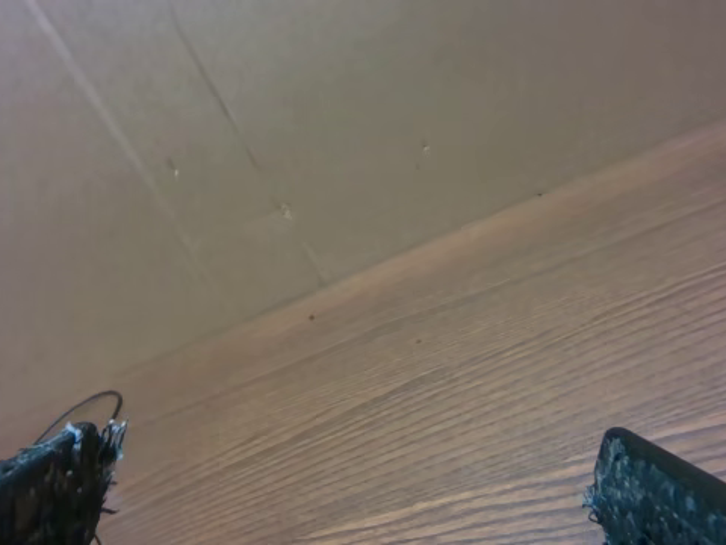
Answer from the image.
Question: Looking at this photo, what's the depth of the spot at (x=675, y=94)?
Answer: 54.4 centimeters

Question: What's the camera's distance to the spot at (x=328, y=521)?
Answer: 32.9 centimeters

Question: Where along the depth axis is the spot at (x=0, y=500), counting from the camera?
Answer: 6.5 centimeters

